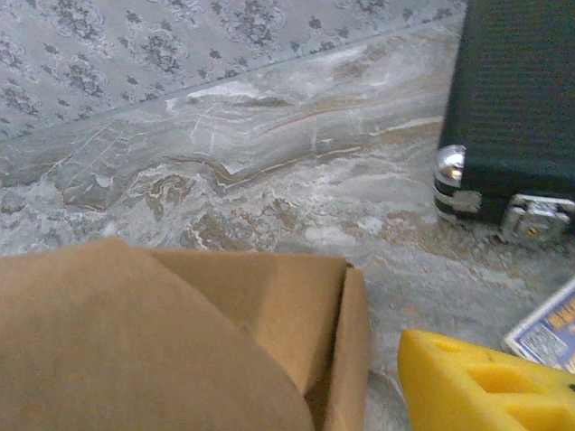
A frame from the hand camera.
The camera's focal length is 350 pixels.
- Which sits in front relative to the camera, the latch at pixel (535, 219) or pixel (155, 151)?
- The latch at pixel (535, 219).
- What distance separates pixel (291, 128) from the camera?
- The camera is 0.319 m from pixel (291, 128).
- the depth at pixel (99, 160)?
- I'd estimate 0.401 m.
- hey which is further back, pixel (95, 154) or pixel (499, 274)
- Probably pixel (95, 154).
- Estimate the camera's range to pixel (449, 311).
- That's 0.206 m.
